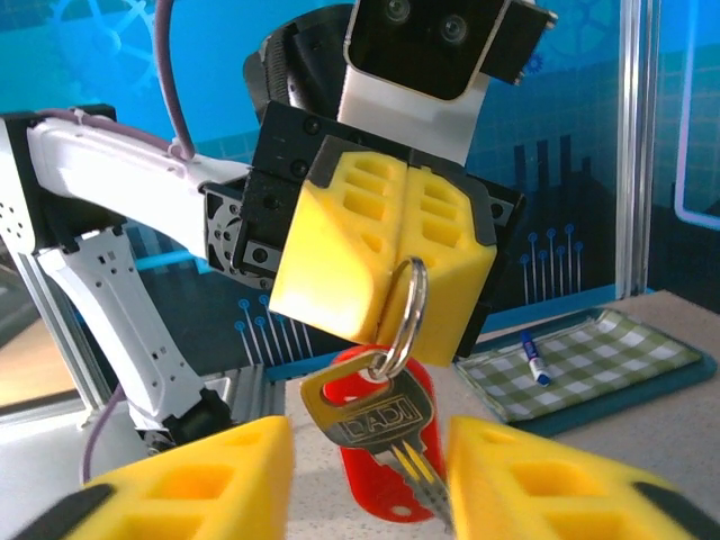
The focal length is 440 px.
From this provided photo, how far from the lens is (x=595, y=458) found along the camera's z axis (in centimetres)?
7.1

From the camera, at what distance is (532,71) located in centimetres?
71.8

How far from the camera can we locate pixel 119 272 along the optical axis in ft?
1.36

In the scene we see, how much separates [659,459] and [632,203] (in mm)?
493

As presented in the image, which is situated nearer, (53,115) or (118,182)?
(118,182)

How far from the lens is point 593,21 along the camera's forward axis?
2.322 feet

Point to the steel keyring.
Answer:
[407, 316]

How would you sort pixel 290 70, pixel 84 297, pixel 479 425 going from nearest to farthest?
pixel 479 425, pixel 290 70, pixel 84 297

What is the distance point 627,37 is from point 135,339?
842mm

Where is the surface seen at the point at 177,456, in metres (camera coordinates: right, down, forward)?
(-0.031, 0.030, 0.073)

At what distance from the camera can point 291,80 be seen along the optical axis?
0.21 meters

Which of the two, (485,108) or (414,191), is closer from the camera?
(414,191)

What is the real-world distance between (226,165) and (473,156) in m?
0.55

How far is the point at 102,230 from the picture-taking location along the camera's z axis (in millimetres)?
407

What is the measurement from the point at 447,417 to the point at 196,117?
0.57 m

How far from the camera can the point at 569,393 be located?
0.58 m

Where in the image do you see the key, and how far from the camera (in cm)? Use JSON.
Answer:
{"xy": [370, 420], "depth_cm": 10.0}

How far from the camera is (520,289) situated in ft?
2.79

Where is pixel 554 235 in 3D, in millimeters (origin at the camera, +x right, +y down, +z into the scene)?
(361, -73, 823)
